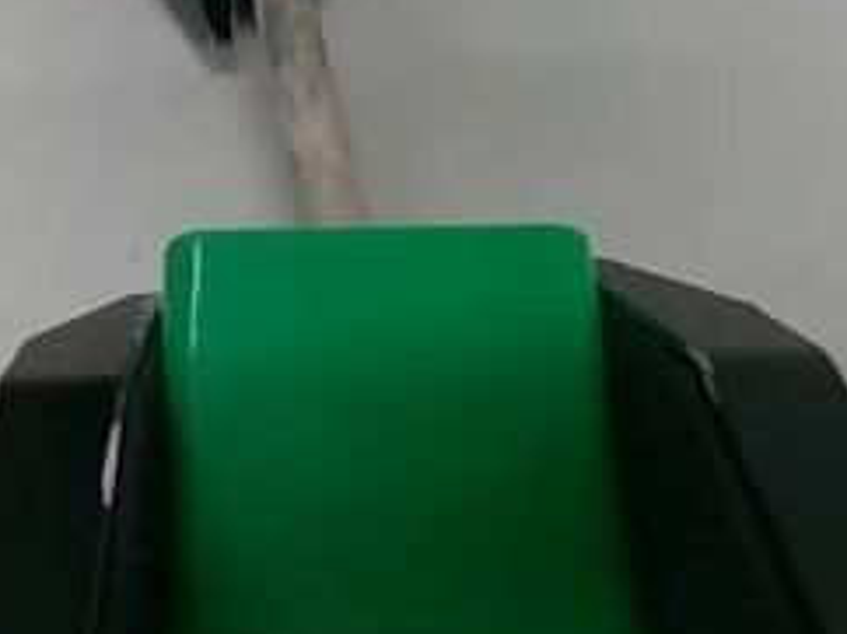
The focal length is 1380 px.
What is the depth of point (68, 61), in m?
0.12
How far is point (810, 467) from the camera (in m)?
0.07
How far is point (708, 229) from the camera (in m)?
0.12
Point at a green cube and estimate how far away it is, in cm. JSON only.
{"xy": [383, 460], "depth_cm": 8.0}
